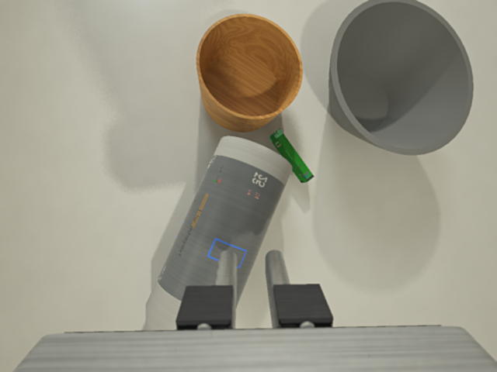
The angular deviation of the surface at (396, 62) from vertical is 28 degrees.
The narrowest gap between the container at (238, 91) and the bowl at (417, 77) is 2 centimetres.
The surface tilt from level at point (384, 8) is 67 degrees.
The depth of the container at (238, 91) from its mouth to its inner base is 4 centimetres.
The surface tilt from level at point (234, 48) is 86 degrees.
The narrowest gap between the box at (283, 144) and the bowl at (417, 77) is 4 centimetres.
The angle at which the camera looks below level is 78 degrees.
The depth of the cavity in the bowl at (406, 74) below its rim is 5 centimetres.
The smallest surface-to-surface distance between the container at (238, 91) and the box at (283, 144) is 1 centimetre.
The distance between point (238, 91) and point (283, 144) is 6 centimetres.
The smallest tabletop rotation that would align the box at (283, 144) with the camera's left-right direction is 53 degrees.
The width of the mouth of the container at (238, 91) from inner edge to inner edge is 7 centimetres.
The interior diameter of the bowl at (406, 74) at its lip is 11 centimetres.
